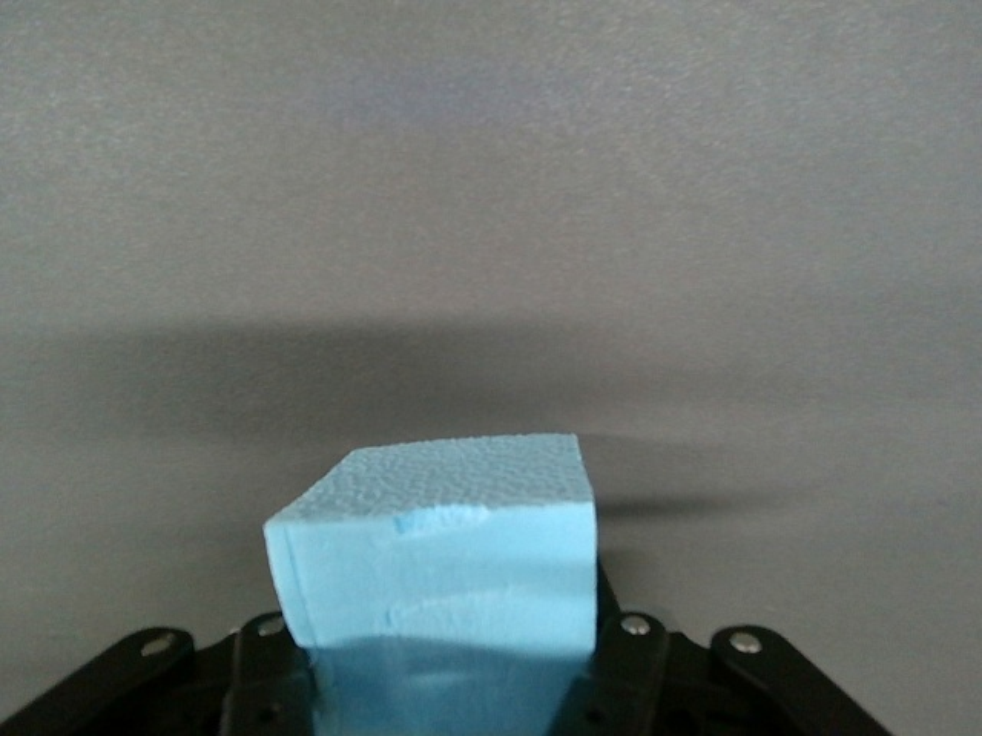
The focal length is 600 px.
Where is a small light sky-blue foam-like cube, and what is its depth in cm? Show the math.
Location: (434, 566)
Edges: (279, 599), (596, 581)
Size in the image = sqrt((596 - 279)**2 + (599 - 581)**2) = 318 px
Physical size ~ 5.4 cm
Distance from the camera = focal length * physical size / size in the image = 600 * 5.4 / 318 = 10.2 cm
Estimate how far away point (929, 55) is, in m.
0.133
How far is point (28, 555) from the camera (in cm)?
16.7
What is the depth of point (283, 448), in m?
0.158
